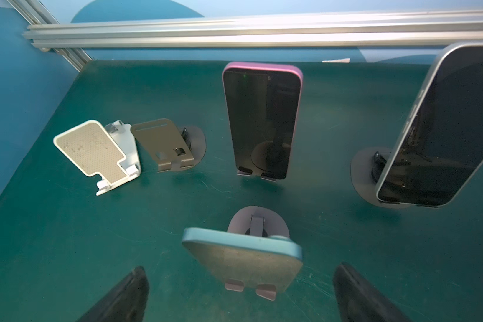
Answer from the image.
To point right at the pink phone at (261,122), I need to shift 2.8 cm to the right and 3.0 cm up.
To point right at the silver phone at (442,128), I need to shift 17.8 cm to the right and 3.5 cm up.
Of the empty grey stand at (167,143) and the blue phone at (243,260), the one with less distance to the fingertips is the blue phone.
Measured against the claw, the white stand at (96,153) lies left.
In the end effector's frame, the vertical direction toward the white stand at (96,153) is down.
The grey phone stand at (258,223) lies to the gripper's right.
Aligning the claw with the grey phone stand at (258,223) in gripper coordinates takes 3.0 cm to the right and 9.3 cm down.
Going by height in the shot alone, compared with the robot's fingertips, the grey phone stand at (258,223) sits higher.
